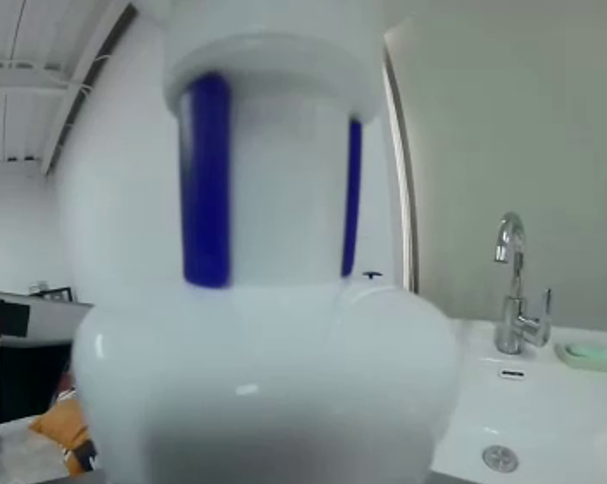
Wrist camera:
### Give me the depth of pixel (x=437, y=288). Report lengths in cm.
Maybe 74.0 cm.

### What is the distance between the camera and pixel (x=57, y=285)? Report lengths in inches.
Maybe 93.2 in.

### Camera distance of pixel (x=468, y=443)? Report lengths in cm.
32.2 cm.

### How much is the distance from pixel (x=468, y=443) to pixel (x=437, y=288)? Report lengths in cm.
Just about 47.1 cm.

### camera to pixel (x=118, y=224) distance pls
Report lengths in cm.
Roughly 145.8 cm.

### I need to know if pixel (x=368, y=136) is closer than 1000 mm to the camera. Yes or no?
yes

